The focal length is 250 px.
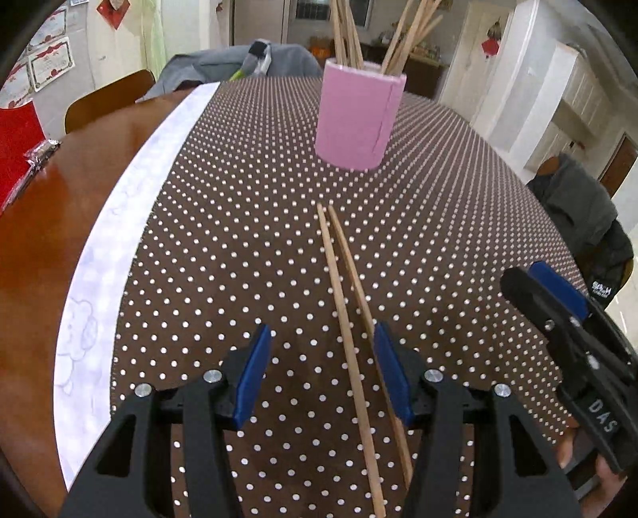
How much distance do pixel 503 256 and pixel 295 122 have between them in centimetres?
31.1

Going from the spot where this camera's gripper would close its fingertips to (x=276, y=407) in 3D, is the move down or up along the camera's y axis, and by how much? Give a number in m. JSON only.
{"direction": "down", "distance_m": 0.045}

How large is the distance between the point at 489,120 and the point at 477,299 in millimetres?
3219

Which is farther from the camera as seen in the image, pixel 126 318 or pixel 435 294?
pixel 435 294

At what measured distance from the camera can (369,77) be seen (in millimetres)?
160

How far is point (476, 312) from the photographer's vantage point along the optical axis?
16.8 centimetres

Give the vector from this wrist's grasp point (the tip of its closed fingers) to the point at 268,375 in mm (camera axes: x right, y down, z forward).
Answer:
(-30, 28, 0)

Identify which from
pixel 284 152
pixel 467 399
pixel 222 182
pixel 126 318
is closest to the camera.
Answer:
pixel 467 399

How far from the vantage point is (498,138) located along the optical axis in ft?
7.17

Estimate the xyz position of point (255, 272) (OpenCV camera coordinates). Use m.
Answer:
(-0.046, 0.004, 0.167)

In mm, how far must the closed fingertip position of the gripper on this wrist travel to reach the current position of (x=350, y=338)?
26

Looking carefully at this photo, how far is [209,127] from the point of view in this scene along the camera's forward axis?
0.921 feet

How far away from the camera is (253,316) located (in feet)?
0.49

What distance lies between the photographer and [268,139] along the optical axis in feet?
0.88

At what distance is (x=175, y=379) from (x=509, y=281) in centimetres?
21.1

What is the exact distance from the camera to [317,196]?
21.6 cm

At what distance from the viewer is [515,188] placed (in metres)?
0.31

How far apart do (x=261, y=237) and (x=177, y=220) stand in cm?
8.2

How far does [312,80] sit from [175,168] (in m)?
0.42

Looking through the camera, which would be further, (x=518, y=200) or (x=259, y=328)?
(x=518, y=200)

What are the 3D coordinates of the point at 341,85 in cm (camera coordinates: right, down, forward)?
(1.9, -16.2, 17.6)

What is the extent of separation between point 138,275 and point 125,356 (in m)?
0.06

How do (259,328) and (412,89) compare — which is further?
(412,89)

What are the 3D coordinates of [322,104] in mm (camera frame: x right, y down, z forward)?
(1, -165, 210)

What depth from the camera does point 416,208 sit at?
0.735 ft

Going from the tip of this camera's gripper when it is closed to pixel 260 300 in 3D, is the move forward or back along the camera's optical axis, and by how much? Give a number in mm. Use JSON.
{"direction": "forward", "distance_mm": 25}

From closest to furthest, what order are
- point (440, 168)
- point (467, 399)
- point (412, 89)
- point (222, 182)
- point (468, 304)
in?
1. point (467, 399)
2. point (468, 304)
3. point (222, 182)
4. point (440, 168)
5. point (412, 89)
